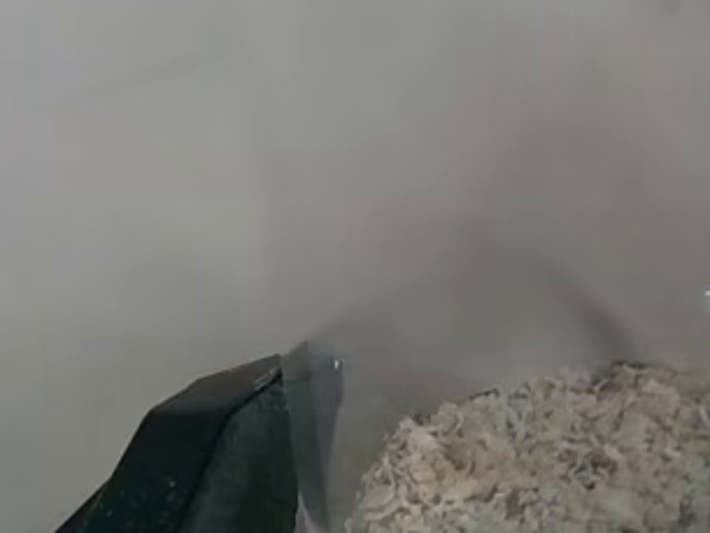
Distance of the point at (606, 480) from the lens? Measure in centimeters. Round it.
9
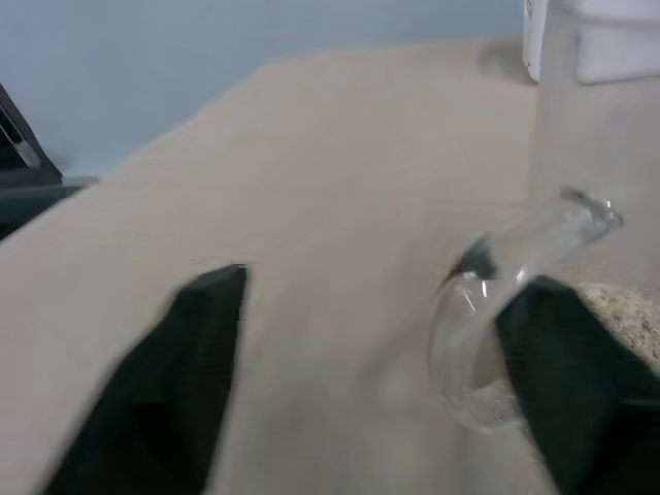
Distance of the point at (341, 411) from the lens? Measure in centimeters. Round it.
14
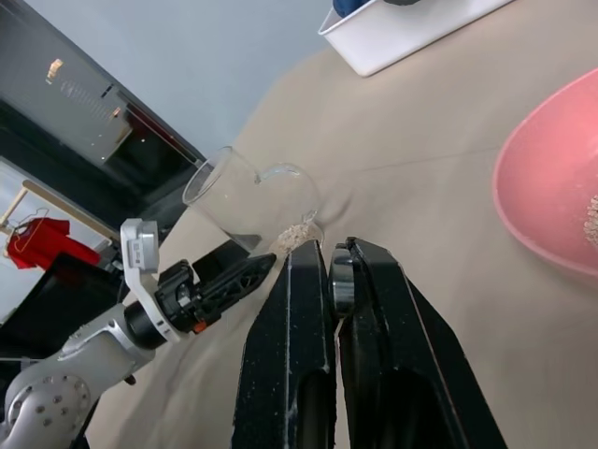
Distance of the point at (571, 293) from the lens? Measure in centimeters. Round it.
18
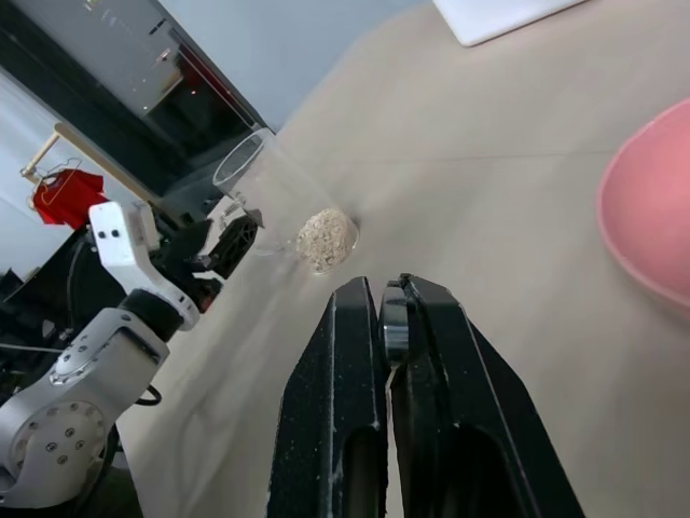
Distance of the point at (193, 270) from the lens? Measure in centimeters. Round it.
34
